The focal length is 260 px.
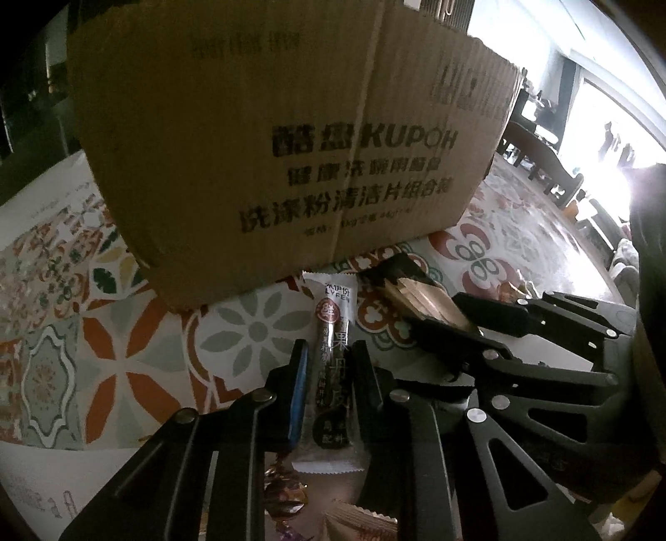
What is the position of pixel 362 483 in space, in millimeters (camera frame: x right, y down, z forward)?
(15, 95, 93)

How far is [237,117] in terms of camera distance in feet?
0.214

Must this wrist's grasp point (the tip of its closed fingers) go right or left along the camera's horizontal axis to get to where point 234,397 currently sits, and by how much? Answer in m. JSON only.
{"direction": "left", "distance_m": 0.047}

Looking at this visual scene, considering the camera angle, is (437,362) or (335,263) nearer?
(437,362)

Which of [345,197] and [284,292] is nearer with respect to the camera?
[345,197]

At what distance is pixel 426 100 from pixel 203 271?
131 millimetres

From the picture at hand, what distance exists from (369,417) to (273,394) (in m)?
0.033

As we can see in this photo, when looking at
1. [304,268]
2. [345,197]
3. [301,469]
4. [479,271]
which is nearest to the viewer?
[301,469]

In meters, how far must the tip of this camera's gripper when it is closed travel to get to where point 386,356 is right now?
0.032

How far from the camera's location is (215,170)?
0.077m

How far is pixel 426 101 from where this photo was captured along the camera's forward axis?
8.7 cm

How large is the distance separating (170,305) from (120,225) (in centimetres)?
5.9

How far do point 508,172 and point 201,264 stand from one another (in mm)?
477

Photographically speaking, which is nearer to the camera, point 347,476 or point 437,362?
point 347,476

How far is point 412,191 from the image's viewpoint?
0.136 metres

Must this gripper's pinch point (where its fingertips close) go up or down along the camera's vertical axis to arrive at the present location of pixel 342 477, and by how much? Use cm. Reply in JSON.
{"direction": "down", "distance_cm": 5.7}

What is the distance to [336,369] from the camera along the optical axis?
0.110m

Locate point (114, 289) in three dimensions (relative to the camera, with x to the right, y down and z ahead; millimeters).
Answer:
(-154, 4, 135)

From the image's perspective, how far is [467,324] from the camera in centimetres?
13.6

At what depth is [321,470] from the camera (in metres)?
0.089

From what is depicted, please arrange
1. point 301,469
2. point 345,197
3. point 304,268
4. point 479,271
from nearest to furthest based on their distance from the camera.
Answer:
point 301,469 < point 345,197 < point 304,268 < point 479,271

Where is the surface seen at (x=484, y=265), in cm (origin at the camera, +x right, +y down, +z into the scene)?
(13.0, -1.5, 18.8)

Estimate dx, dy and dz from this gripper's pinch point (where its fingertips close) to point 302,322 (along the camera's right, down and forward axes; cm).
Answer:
(-1.5, -1.3, 1.1)

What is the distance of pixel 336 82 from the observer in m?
0.068

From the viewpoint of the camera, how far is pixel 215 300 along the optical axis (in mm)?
135

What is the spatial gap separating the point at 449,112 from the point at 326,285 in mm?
114

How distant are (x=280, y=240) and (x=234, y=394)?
0.080 meters
